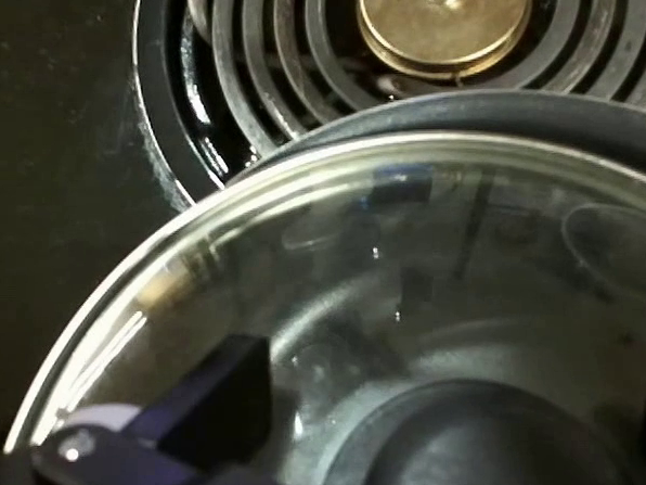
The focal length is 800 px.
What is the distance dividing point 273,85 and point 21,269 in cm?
11.7

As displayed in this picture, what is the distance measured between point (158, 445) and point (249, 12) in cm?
22.0

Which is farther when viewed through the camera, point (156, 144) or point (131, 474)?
point (156, 144)

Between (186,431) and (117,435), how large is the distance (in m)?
0.013

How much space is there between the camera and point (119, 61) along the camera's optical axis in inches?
12.39

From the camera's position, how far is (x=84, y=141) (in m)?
0.307

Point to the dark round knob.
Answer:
(483,454)

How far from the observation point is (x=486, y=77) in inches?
11.14

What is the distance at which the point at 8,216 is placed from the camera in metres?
0.303

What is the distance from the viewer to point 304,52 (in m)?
0.297

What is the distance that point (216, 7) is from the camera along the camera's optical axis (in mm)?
302

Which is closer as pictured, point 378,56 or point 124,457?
point 124,457

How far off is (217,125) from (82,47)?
0.227 ft

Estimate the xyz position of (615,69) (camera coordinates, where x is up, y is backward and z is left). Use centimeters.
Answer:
(5.8, -27.5, -9.9)

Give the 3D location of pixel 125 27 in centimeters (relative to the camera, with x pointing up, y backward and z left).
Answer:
(8.6, -31.8, 7.9)

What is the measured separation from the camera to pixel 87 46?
318mm

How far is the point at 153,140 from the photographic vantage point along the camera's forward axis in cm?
30.3

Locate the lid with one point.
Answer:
[467,225]

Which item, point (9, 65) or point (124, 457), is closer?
point (124, 457)
